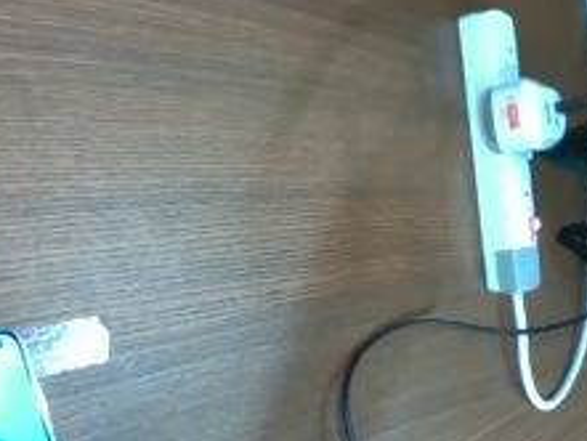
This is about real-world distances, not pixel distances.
pixel (407, 120) → pixel (346, 205) length: 94 mm
farther one between pixel (407, 120) and pixel (333, 224): pixel (407, 120)
nearer item, pixel (266, 70) vs pixel (428, 344): pixel (266, 70)
greater camera distance (pixel (346, 205), pixel (115, 290)): pixel (346, 205)
estimated depth of pixel (359, 296): 484 mm
distance pixel (266, 70) to pixel (333, 224): 89 mm
